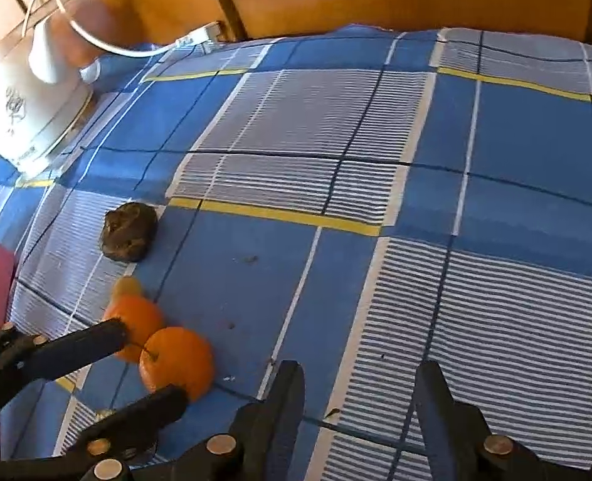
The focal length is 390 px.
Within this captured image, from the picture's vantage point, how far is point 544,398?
0.460 feet

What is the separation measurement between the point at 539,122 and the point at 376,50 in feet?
0.516

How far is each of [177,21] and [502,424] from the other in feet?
1.727

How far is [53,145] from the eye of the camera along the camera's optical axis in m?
0.409

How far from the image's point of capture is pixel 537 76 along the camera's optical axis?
0.799ft

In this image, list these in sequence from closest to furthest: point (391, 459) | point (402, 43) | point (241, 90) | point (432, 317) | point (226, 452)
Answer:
point (226, 452) < point (391, 459) < point (432, 317) < point (402, 43) < point (241, 90)

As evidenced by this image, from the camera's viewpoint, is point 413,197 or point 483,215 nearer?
point 483,215

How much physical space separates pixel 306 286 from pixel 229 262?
2.19 inches

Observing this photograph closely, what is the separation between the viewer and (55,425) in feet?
0.705

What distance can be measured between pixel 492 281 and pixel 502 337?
31mm

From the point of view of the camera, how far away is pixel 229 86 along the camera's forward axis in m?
0.350

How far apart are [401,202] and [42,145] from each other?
436 millimetres

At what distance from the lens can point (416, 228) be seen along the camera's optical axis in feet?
0.681

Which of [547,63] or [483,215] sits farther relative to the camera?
[547,63]

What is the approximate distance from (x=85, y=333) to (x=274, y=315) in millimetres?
104

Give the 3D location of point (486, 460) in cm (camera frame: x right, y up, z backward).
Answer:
(3.8, -4.6, -6.3)

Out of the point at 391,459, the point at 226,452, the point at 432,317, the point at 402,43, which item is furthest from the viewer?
the point at 402,43

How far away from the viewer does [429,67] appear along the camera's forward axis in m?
0.278

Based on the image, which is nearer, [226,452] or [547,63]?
[226,452]

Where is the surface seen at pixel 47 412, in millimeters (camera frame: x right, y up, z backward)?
(-192, -120, -223)

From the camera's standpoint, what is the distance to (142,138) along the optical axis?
0.348 meters

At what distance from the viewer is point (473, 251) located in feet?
0.623

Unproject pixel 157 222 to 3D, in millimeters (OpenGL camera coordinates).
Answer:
(-104, 15, -276)
